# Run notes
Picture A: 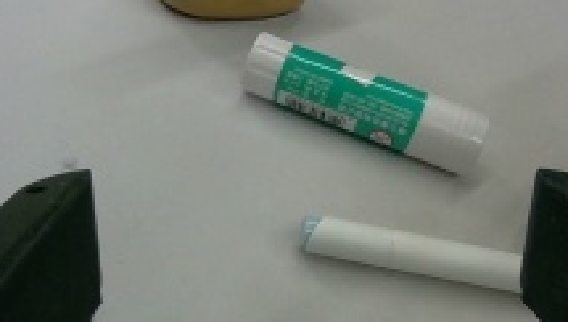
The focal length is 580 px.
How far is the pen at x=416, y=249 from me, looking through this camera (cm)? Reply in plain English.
19.2 cm.
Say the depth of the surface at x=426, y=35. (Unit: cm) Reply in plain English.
Roughly 30.8 cm.
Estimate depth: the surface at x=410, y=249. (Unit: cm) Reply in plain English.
The depth is 19.2 cm.
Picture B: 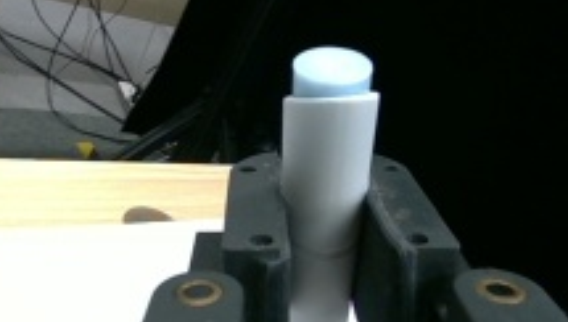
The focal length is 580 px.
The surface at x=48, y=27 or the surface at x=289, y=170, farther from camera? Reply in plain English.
That would be the surface at x=48, y=27.
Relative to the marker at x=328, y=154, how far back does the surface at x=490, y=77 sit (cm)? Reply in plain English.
Around 100.3 cm deeper.
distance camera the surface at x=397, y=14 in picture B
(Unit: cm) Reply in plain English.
121.3 cm, roughly.
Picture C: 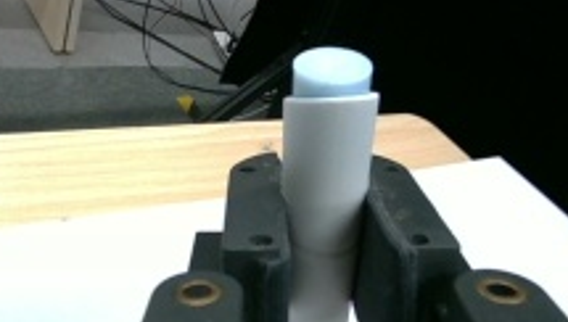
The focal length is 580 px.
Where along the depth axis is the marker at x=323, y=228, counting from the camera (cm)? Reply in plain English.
9.3 cm or so.
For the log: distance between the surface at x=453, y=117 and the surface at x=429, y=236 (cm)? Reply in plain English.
Just about 116.2 cm.
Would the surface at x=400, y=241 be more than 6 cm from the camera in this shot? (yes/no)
yes
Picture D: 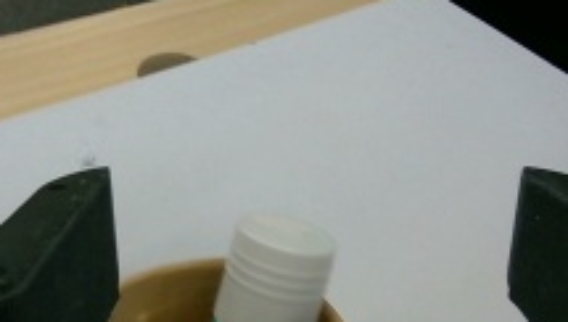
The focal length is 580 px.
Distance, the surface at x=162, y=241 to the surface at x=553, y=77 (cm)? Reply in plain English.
That's roughly 32.4 cm.
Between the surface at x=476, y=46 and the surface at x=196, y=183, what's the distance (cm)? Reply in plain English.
Straight line: 26.6 cm.
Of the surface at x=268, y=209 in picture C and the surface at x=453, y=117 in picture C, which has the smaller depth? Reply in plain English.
The closer one is the surface at x=268, y=209 in picture C.
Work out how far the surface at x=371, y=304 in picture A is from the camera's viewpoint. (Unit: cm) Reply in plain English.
The surface at x=371, y=304 in picture A sits about 18.3 cm away.
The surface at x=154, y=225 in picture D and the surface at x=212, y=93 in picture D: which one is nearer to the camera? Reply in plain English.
It's the surface at x=154, y=225 in picture D.
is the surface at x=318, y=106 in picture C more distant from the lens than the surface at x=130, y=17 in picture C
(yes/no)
no
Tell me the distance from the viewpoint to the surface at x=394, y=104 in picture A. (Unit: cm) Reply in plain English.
Approximately 22.1 cm.
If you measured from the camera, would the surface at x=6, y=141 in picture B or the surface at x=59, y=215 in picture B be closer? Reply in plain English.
The surface at x=59, y=215 in picture B is in front.
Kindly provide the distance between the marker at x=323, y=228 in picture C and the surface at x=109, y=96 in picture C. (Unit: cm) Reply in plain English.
157.4 cm or so.
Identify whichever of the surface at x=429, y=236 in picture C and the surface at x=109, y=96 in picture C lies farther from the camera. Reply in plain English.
The surface at x=109, y=96 in picture C is farther.
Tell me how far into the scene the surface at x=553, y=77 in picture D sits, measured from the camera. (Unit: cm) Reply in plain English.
Around 43.0 cm.
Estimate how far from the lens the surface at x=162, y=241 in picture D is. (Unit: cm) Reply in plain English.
It's 25.4 cm away.
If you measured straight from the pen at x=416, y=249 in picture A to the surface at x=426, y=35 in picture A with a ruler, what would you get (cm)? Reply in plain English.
Best guess: 15.5 cm.
